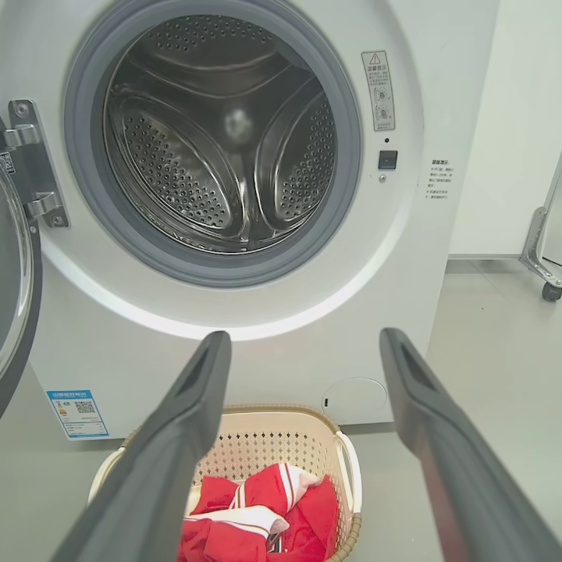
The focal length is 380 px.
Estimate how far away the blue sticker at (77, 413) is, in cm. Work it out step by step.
Physical size ≈ 6.3 cm
Edge pixels: (60, 421), (96, 405)
Size in the image = sqrt((96 - 60)^2 + (421 - 405)^2) = 39 px
Distance from the camera = focal length * physical size / size in the image = 380 * 6.3 / 39 = 61.4 cm
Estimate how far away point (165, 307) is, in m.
0.51
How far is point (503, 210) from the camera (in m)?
1.07
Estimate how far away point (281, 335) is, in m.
0.54
